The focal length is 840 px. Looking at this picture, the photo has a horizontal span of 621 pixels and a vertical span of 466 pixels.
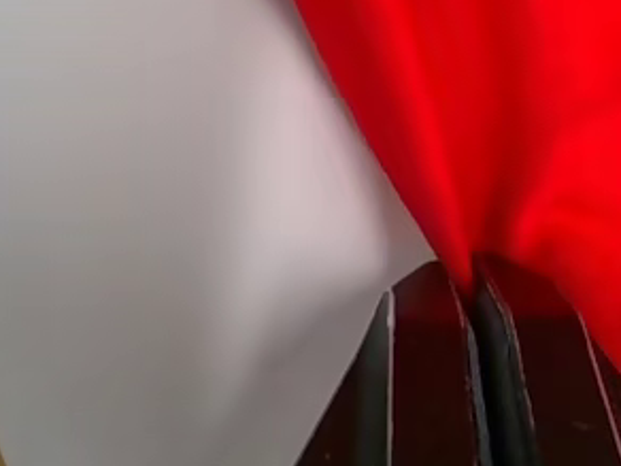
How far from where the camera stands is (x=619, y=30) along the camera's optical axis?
10.0 cm

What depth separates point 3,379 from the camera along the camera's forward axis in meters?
0.097

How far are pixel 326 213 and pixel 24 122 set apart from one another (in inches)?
1.43

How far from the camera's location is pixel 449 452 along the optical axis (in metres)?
0.062

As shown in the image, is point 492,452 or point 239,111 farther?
point 239,111

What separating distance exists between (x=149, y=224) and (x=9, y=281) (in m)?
0.016

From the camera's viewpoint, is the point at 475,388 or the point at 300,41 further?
the point at 300,41

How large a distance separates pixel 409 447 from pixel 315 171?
0.143 feet

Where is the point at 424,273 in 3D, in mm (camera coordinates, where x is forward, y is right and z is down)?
(92, 13, 4)

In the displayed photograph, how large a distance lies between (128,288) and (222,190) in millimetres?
15

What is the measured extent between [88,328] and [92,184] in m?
0.016

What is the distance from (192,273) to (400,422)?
0.134 feet

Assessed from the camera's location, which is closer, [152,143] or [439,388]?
[439,388]

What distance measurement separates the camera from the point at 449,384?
68mm

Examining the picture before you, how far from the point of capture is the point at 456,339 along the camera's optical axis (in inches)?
2.90

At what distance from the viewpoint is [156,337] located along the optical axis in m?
0.098

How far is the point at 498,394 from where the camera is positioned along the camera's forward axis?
71 mm

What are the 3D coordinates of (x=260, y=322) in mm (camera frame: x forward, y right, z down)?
(99, -6, 10)

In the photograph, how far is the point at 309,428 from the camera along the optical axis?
0.327ft

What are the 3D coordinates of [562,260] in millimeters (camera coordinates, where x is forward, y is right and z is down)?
(96, 30, 3)

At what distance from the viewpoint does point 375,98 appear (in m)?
0.097
